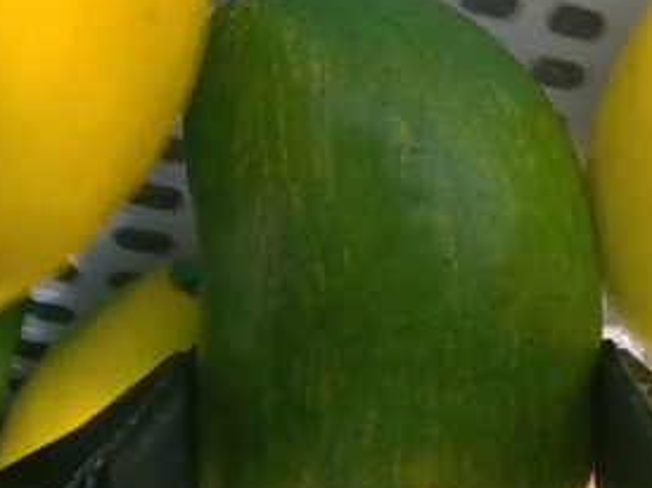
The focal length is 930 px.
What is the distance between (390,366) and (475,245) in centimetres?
1.9

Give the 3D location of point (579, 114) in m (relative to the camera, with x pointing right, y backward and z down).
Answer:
(0.046, -0.166, -0.024)

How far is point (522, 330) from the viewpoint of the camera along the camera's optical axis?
119 millimetres

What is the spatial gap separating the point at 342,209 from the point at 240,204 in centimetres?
1.4

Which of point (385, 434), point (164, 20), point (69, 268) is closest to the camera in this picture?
point (164, 20)

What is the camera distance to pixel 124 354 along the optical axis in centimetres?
15.8

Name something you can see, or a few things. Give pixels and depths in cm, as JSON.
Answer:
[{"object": "mango", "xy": [390, 207], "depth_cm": 11.6}]

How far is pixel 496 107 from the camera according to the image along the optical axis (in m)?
0.123

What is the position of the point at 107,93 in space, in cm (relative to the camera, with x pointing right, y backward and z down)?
(-1.9, -8.3, -1.3)

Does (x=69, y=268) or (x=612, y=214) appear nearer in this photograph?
(x=612, y=214)

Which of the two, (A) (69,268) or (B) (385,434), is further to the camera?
(A) (69,268)

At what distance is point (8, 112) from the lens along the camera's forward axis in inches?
3.04

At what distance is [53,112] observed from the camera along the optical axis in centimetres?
8.0

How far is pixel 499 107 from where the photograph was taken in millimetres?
123

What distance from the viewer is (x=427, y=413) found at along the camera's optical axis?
4.56 inches

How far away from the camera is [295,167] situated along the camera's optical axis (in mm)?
119

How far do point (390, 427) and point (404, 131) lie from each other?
3.7 cm

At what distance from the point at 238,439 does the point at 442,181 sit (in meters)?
0.043
